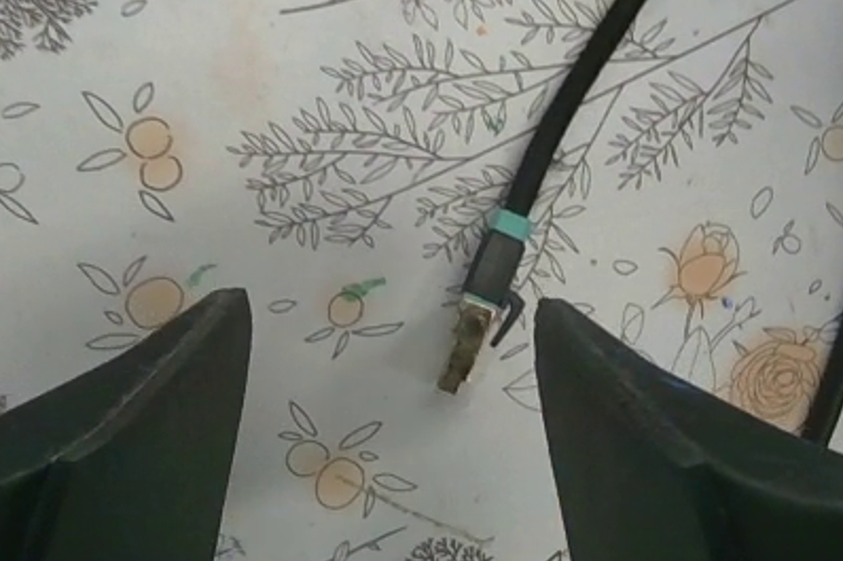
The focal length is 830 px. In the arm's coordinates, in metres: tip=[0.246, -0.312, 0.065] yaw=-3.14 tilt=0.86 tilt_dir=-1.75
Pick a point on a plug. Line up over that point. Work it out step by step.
Plug: at (471, 337)
Where the gripper would land: (351, 286)
Error right in the image: about 0.027 m
Error up in the image: about -0.011 m
Image right, in the arm's axes = (cos(yaw), sin(yaw)) = (cos(-3.14), sin(-3.14)) = (-1.000, -0.002)
Image up, in the arm's axes = (-sin(yaw), cos(yaw)) = (0.002, -1.000)
Move = error right * image right + error up * image up = 0.027 * (-1.000, -0.002) + (-0.011) * (0.002, -1.000) = (-0.027, 0.011) m
Target = tip + move = (0.246, -0.312) + (-0.027, 0.011) = (0.219, -0.301) m
Distance to move = sqrt((-0.027)^2 + 0.011^2) = 0.029 m
Lined up to begin with (within 0.02 m)? 0.029 >= 0.02, so no
